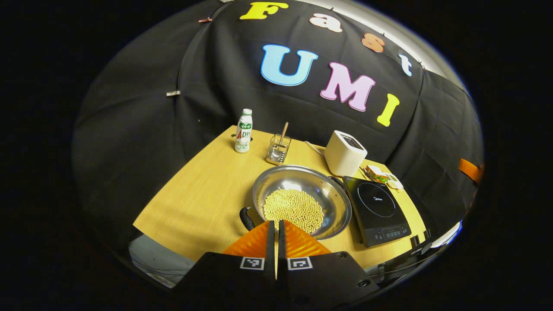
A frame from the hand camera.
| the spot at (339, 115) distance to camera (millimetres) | 842 |
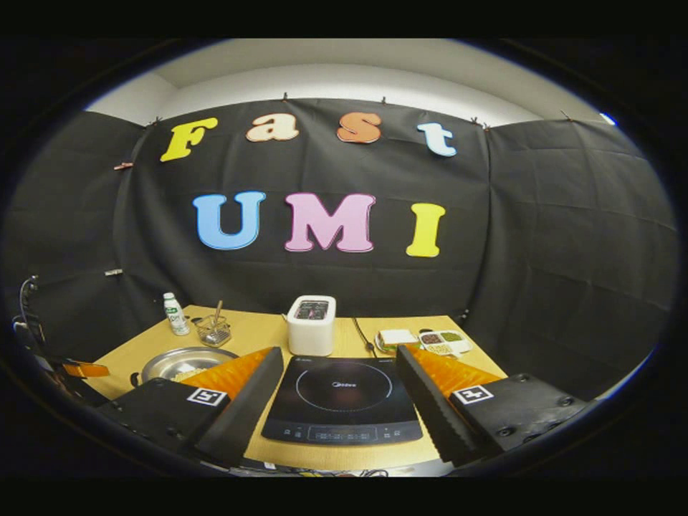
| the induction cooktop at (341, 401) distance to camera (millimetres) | 340 |
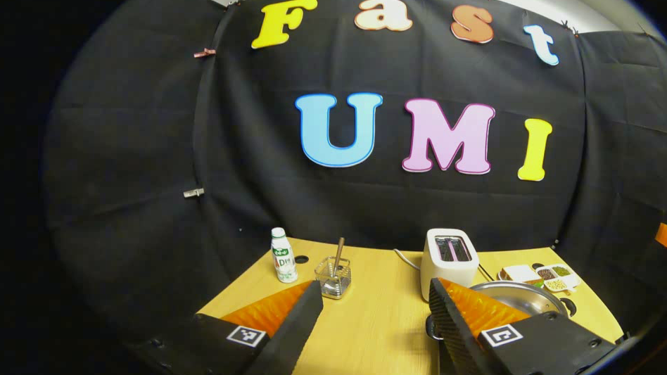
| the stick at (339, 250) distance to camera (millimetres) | 636 |
